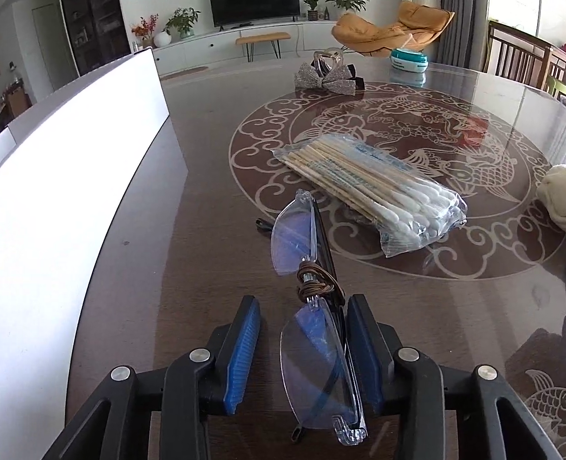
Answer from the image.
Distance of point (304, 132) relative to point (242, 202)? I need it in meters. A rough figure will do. roughly 0.11 m
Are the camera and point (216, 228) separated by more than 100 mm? yes
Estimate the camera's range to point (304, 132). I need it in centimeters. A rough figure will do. roughly 25 cm
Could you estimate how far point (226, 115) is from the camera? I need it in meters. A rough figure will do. roughly 0.30 m
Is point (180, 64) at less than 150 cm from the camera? no
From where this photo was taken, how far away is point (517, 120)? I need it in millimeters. roughly 270 mm
